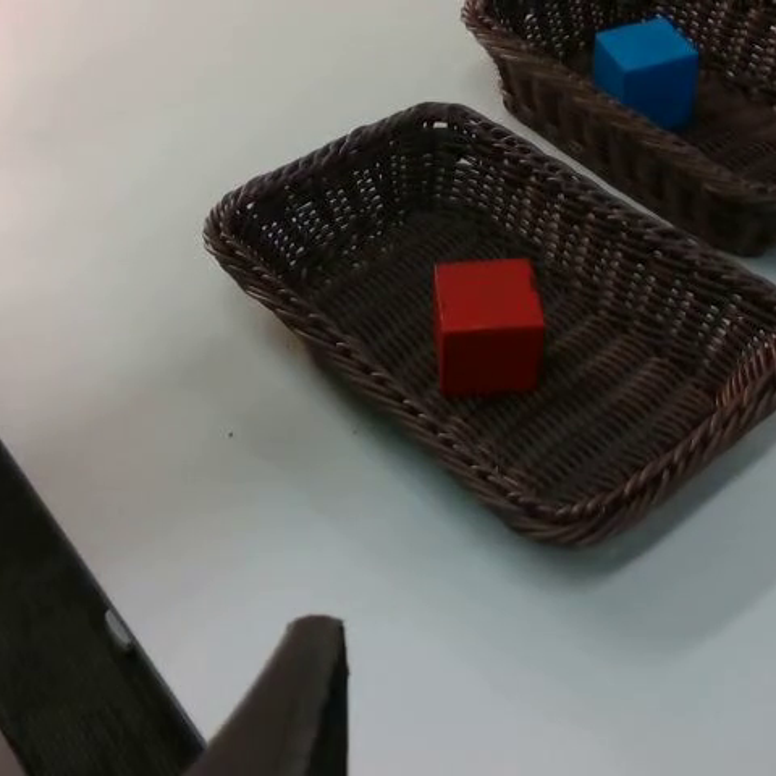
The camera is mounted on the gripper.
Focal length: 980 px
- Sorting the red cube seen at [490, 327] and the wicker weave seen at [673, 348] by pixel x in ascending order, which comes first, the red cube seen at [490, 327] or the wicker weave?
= the red cube
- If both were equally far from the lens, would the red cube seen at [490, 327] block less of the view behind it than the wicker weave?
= yes
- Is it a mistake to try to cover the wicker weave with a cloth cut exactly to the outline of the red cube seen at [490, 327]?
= yes
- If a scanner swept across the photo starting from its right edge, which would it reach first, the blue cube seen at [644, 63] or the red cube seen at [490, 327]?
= the blue cube
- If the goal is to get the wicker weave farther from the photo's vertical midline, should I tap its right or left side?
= left
